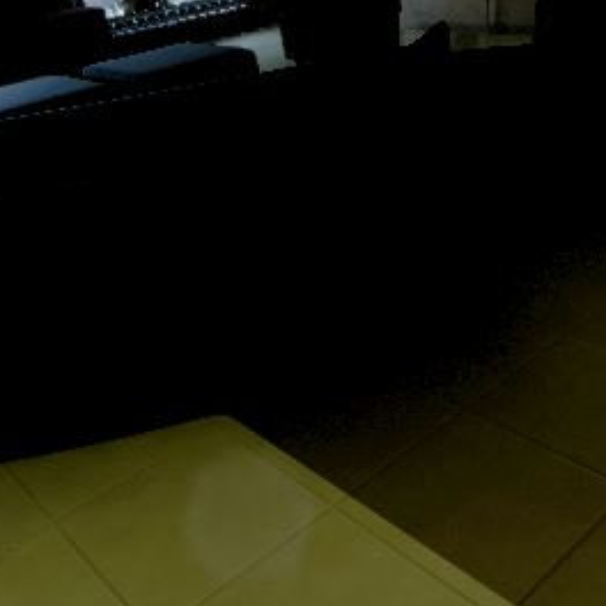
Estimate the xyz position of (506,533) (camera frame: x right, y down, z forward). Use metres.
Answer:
(0.46, 0.52, 1.59)

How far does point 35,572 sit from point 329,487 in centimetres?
72

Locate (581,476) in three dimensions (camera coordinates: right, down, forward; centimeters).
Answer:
(68, 42, 171)

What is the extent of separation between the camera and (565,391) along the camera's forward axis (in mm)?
2012

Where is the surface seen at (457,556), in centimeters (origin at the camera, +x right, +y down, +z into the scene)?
(34, 56, 155)

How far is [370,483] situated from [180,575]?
1.65 feet

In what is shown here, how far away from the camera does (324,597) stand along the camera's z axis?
151 centimetres

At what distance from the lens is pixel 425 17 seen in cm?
732

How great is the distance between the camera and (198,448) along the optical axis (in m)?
2.03

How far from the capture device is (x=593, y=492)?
1.66 metres

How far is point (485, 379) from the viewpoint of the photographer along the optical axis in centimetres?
212

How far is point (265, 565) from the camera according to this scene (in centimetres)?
162

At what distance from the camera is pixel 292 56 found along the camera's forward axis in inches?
255

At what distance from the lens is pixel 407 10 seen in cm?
747
